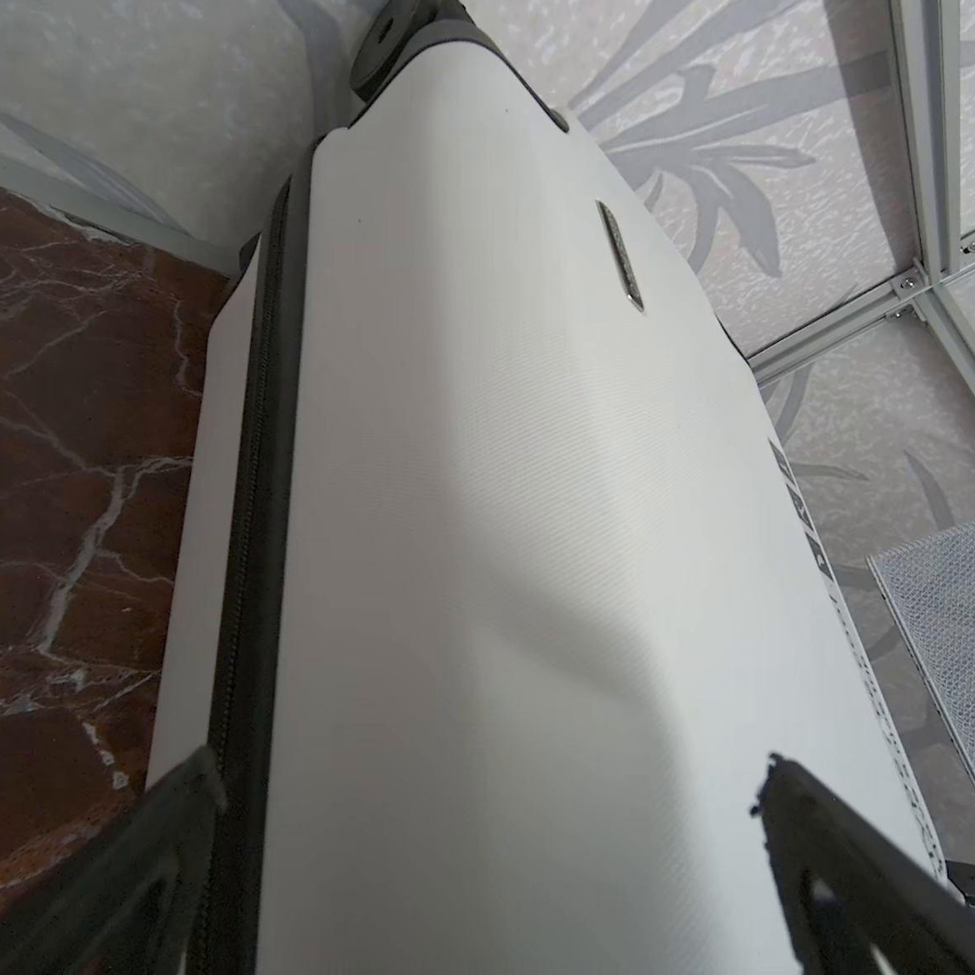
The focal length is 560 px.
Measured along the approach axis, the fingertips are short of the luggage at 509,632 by 3.3 cm.
